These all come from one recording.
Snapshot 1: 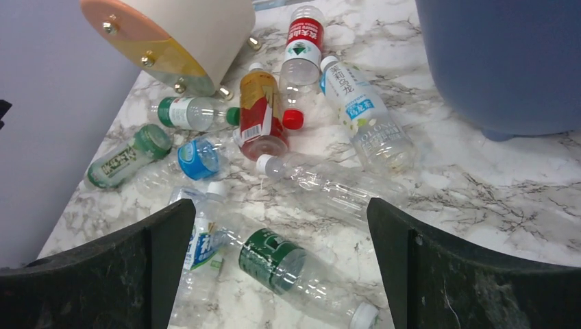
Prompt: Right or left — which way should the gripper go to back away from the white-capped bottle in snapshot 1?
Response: left

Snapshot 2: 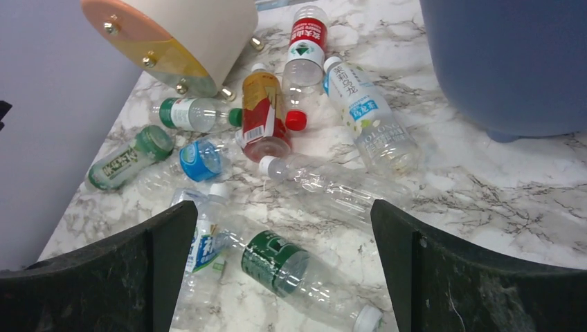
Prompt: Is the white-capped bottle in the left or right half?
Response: right

